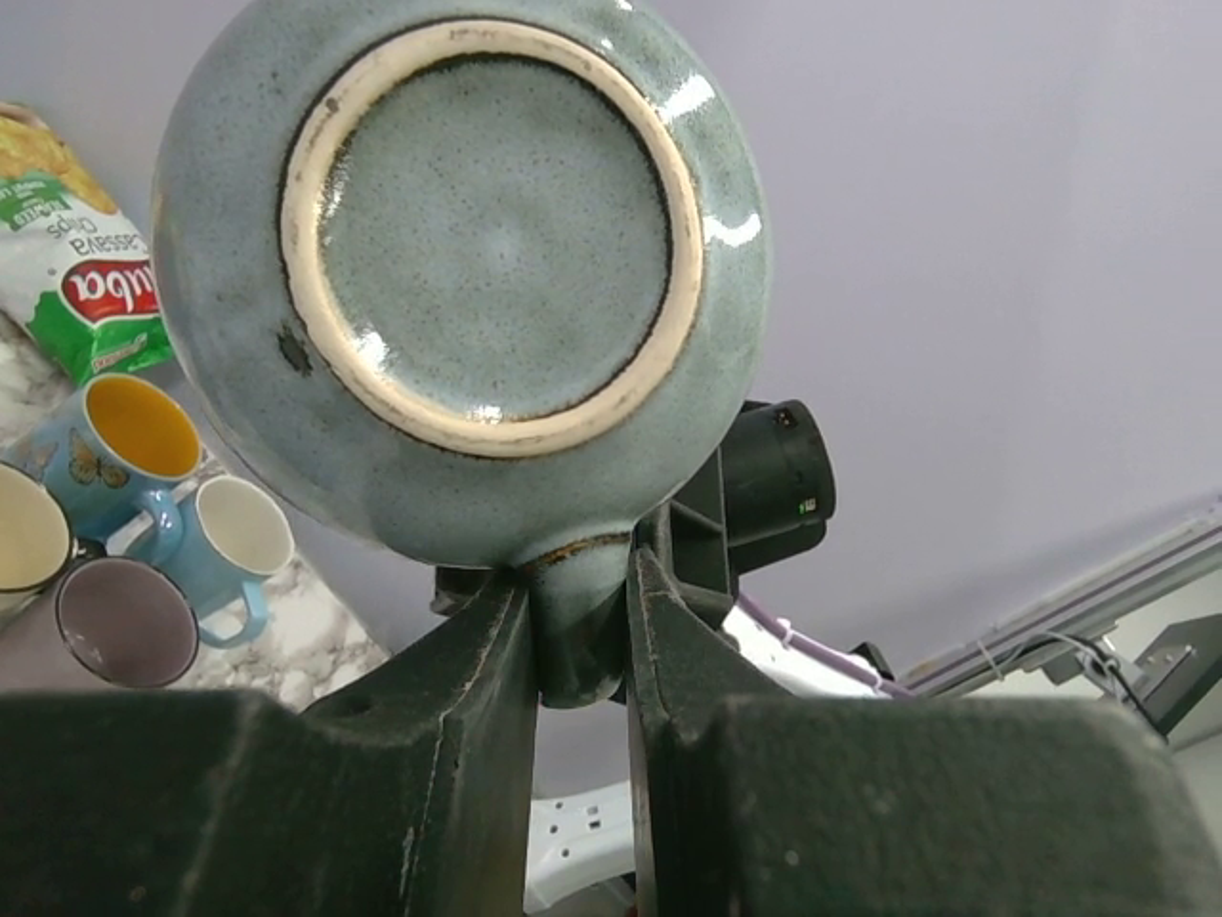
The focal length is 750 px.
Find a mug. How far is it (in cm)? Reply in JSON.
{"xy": [235, 545], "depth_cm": 54.0}
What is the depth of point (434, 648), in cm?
9.2
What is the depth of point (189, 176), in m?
0.092
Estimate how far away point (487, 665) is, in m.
0.086
